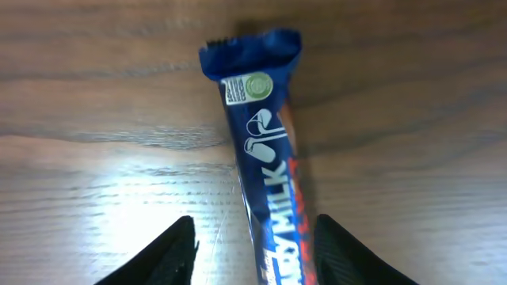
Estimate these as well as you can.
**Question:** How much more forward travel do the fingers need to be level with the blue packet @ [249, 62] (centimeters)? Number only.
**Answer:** 2.5

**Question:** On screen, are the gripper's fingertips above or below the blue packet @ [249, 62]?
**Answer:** below

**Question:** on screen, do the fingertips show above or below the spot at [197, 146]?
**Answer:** below

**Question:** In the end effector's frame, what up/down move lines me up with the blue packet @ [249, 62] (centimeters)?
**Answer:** up by 5.8

